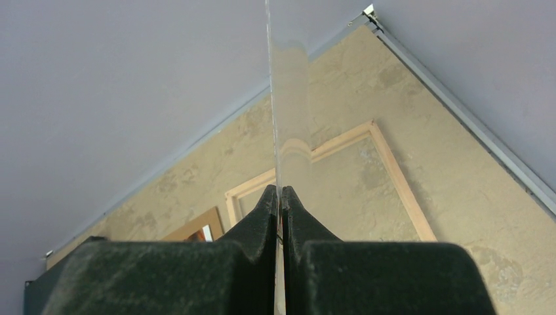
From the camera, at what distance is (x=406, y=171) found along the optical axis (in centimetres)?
47.5

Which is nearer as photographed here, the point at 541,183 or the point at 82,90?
the point at 541,183

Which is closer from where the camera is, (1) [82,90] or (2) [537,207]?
(2) [537,207]

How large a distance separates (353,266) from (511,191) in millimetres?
489

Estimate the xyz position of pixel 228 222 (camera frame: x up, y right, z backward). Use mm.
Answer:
(-128, -116, -601)

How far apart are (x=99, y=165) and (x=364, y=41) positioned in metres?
0.67

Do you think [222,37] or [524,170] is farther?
[222,37]

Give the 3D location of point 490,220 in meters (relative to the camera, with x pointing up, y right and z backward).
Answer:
(-0.083, 0.296, -0.403)

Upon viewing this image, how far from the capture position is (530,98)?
12.90 inches

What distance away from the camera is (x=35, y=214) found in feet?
2.37

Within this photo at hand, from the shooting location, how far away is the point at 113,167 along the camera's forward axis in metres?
0.70

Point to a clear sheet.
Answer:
(287,98)

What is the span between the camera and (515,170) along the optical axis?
1.359 ft

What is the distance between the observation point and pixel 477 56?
14.62 inches

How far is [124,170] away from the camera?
0.72 meters

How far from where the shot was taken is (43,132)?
0.55m

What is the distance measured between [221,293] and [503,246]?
0.48 m

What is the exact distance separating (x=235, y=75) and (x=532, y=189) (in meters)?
0.56
